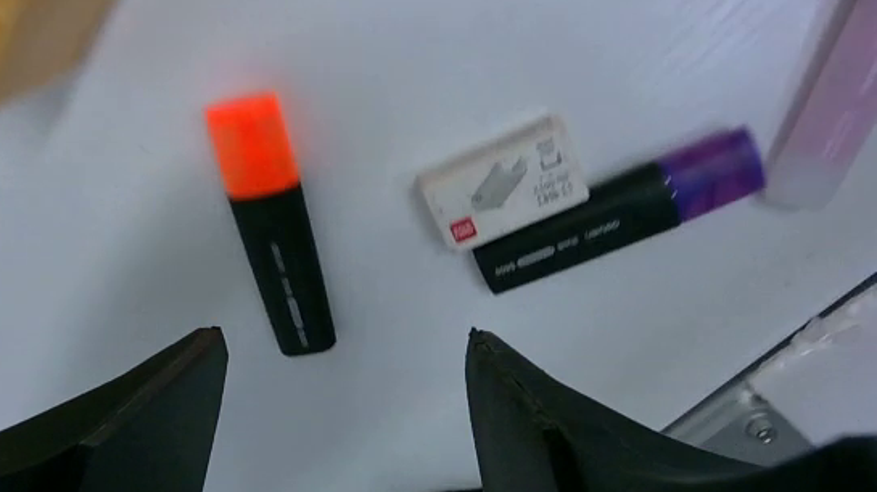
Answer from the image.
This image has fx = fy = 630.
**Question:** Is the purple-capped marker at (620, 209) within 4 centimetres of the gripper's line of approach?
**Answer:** no

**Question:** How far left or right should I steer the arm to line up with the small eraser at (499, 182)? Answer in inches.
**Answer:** right by 2.1 inches

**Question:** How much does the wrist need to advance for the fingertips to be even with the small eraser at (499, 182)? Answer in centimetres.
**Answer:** 8.3 centimetres

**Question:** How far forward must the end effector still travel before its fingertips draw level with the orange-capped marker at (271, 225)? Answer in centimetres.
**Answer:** 7.8 centimetres

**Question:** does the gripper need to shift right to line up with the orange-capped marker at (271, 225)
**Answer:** no

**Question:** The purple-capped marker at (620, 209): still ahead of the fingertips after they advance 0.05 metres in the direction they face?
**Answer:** yes

